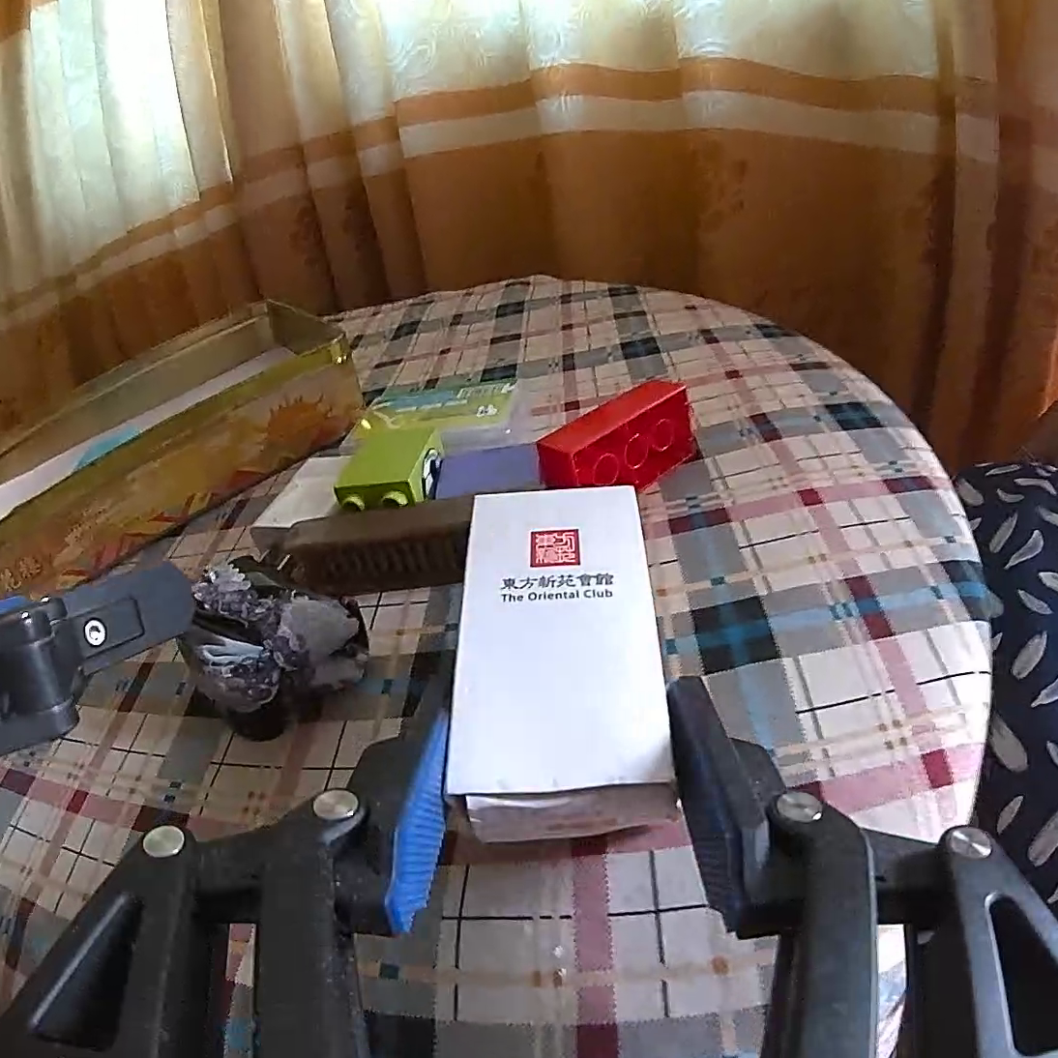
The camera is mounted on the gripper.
Input: Along the viewing direction, how far away is the red studded plastic block? Tell me briefly.
Output: About 21.5 cm.
Input: How far do you reckon the red studded plastic block near (638,433) is from the white box near (557,739)? Answer in a sentence.
Output: My estimate is 13.9 cm.
Input: Would you mind estimating how wide the white box near (557,739) is? Tell me briefly.
Output: About 4.0 cm.
Input: I'd like the distance from the camera to the white box near (557,739). Tell me briefly.
Output: 10.1 cm from the camera.
